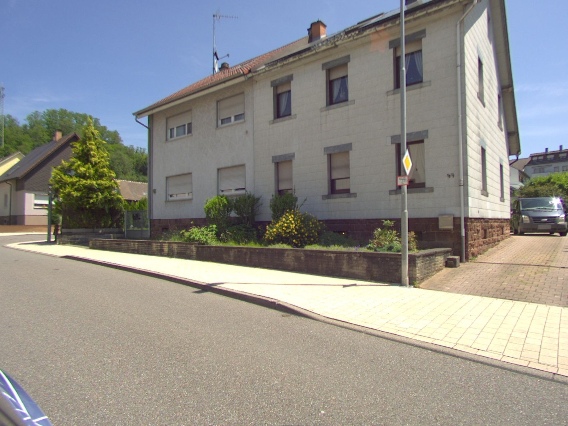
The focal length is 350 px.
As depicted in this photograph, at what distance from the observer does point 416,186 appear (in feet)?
35.3

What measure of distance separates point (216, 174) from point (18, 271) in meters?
8.12

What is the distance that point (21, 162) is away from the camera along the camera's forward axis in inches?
1716

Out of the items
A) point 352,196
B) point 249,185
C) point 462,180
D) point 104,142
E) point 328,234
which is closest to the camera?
point 462,180

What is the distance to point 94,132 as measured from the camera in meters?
21.0

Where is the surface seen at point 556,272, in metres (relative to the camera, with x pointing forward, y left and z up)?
(7.85, -6.15, -1.29)

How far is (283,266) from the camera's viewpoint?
9499 millimetres

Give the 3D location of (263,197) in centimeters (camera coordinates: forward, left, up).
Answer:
(1435, 82, 59)

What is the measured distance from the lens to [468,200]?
961 centimetres

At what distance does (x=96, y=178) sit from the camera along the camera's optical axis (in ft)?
66.7

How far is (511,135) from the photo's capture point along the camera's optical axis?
16742 millimetres

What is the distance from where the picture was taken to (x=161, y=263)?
11208 millimetres

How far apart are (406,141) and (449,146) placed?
4.26 feet

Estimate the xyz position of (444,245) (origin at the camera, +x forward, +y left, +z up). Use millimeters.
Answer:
(9973, -4582, -906)

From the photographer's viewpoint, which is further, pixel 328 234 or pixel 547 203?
pixel 547 203

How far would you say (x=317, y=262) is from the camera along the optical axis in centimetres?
885

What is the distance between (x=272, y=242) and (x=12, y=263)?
915cm

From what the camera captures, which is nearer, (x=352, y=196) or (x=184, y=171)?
(x=352, y=196)

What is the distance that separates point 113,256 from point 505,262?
13.1 metres

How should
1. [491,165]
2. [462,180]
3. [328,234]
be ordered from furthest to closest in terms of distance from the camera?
[491,165] → [328,234] → [462,180]

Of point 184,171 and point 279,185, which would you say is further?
point 184,171

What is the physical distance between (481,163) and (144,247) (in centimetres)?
1232

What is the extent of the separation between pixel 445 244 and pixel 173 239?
9.38 m
